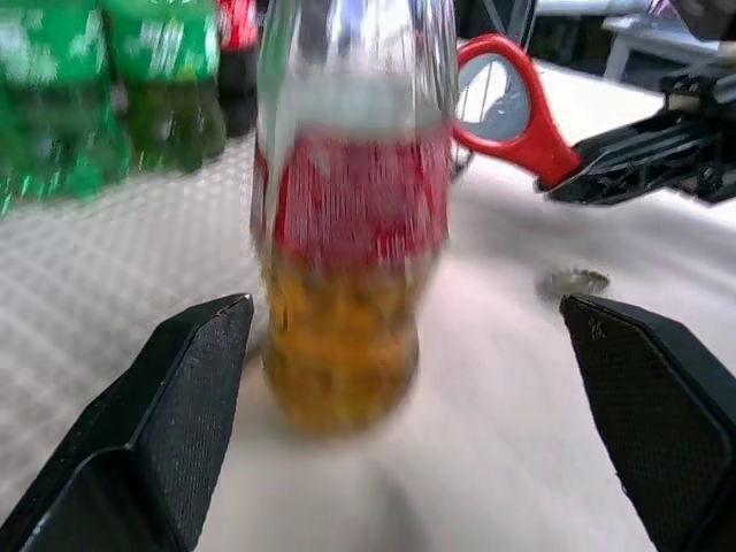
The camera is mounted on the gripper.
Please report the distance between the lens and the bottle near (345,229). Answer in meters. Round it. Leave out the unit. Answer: 0.11
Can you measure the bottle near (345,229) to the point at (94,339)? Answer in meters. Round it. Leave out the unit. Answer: 0.13
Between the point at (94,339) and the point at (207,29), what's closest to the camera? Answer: point at (94,339)
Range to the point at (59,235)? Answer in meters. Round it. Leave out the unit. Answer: 0.23
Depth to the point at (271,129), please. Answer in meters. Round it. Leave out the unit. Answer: 0.11
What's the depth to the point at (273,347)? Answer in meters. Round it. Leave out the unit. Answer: 0.15
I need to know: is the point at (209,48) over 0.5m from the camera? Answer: no
